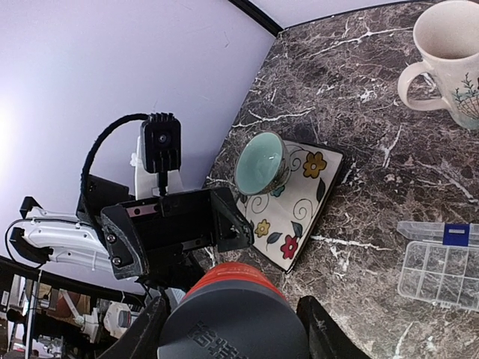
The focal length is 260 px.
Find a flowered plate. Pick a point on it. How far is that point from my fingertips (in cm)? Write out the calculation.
Where the fingertips would meet: at (233, 310), depth ≈ 9.4 cm
Flowered plate: at (283, 215), depth ≈ 43.4 cm
Ahead = object depth - fingertip depth = 43.4 - 9.4 = 34.0 cm
Right of the fingertips ≈ 8.7 cm
Down from the fingertips ≈ 0.8 cm
Straight-line distance = √(ahead² + right² + down²) = √(34.0² + 8.7² + 0.8²) = 35.1 cm
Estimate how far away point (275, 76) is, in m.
0.64
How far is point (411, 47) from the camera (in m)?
0.33
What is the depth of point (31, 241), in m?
0.34
